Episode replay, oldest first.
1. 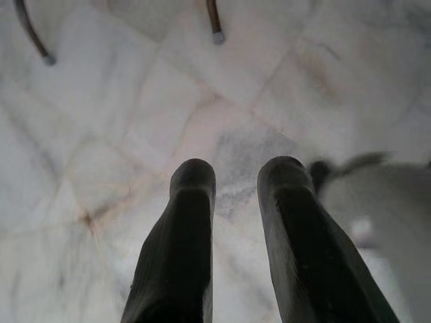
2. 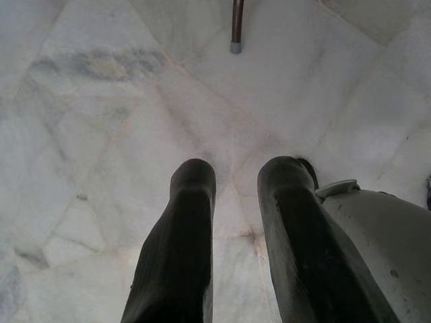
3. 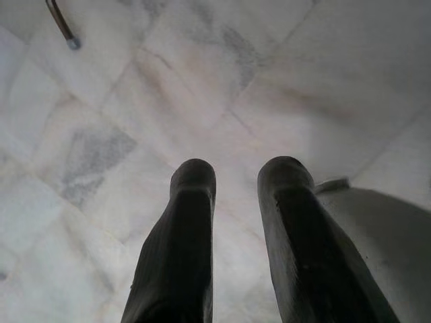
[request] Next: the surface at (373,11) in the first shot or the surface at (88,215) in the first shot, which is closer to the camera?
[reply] Should be the surface at (373,11) in the first shot.
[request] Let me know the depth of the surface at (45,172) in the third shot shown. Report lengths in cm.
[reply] Estimated at 71.9cm.
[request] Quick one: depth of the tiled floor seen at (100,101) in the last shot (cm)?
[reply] 67.6cm or so.
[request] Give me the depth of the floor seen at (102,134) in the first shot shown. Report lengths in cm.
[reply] I'd say 69.3cm.
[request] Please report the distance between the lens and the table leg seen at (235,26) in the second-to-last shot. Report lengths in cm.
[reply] 55.2cm or so.
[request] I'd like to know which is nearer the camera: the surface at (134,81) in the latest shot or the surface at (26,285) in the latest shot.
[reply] That would be the surface at (134,81) in the latest shot.
